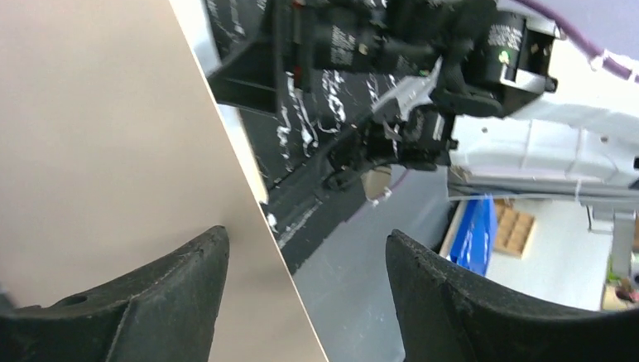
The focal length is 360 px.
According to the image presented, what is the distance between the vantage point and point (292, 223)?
47.4 cm

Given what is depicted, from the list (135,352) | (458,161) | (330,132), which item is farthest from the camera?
(330,132)

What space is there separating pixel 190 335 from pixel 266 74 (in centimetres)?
23.1

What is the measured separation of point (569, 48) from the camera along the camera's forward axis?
0.954 ft

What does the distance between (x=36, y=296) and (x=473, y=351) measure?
0.271 meters

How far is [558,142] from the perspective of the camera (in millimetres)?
414

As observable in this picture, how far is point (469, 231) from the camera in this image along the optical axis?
80.0 cm

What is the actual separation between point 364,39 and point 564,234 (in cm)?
309.8

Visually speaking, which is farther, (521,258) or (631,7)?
(521,258)

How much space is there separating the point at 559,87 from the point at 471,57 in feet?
0.244

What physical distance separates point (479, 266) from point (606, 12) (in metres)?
0.566

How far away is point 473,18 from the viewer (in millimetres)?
252

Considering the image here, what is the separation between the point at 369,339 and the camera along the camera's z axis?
0.633m

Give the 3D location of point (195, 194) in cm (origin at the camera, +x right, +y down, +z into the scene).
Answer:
(-5.2, 0.6, 14.9)

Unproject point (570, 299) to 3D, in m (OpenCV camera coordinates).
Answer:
(1.630, 0.768, 2.313)

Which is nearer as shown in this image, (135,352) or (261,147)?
(135,352)

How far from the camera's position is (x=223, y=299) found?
164 mm

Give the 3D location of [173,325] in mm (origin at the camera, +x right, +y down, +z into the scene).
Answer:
(-37, 36, 88)

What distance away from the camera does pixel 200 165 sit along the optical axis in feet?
0.468

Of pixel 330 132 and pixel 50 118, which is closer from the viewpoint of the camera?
pixel 50 118

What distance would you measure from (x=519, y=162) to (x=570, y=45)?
6.89 inches

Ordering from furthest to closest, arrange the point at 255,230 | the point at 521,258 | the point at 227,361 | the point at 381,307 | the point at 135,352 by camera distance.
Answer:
the point at 521,258
the point at 381,307
the point at 227,361
the point at 255,230
the point at 135,352

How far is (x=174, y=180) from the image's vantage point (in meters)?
0.149
